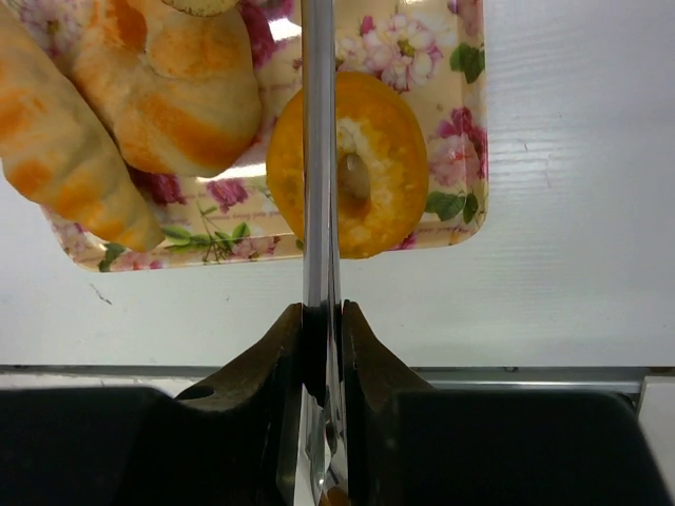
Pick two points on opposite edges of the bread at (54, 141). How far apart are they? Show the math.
Actual size ≈ 5.5 cm
Edge pixels: (6, 178), (93, 113)
Apparent size = √((93 − 6)² + (178 − 113)²) = 109 px
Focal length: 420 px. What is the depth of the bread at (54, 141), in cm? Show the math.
Distance from the camera = focal length × actual size ÷ apparent size = 420 × 5.5 ÷ 109 = 21.2 cm
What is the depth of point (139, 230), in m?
0.25
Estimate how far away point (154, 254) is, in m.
0.30
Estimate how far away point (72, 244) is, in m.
0.30
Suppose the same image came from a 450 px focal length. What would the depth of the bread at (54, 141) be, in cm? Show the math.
Distance from the camera = focal length × actual size ÷ apparent size = 450 × 5.5 ÷ 109 = 22.7 cm
